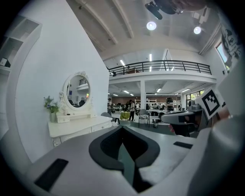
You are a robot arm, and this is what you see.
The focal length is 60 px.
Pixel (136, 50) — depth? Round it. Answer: about 3.2 m
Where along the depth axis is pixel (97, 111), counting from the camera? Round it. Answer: about 1.3 m
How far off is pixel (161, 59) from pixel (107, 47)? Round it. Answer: about 4.6 m
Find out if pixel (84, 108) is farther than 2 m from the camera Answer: no
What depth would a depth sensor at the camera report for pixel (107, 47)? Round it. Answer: about 3.7 m
